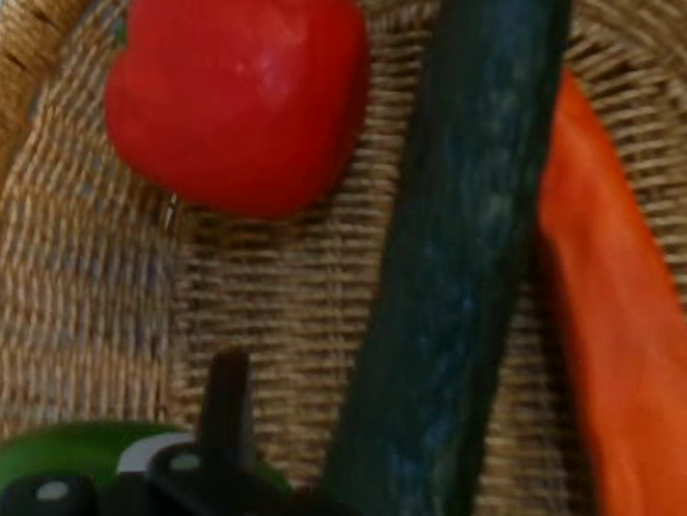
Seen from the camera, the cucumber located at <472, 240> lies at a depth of 25 centimetres.
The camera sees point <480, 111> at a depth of 25 centimetres.
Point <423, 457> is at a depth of 24 centimetres.
